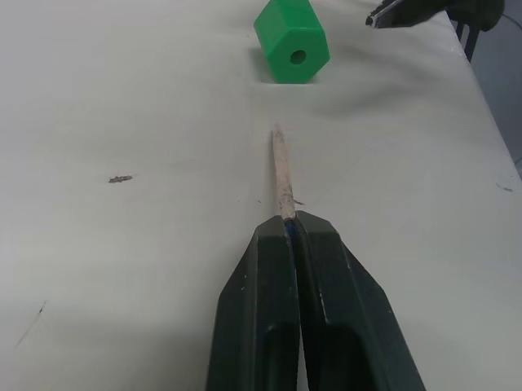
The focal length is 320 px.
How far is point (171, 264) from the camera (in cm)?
9.4
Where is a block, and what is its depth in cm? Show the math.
Position in the image: (291, 41)
Edge pixels: (262, 50), (323, 29)
Apparent size = √((323 − 262)² + (50 − 29)²) = 65 px
Actual size ≈ 2.8 cm
Distance from the camera = focal length × actual size / apparent size = 320 × 2.8 / 65 = 13.8 cm
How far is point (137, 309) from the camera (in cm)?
8.5
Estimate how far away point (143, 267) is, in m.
0.09
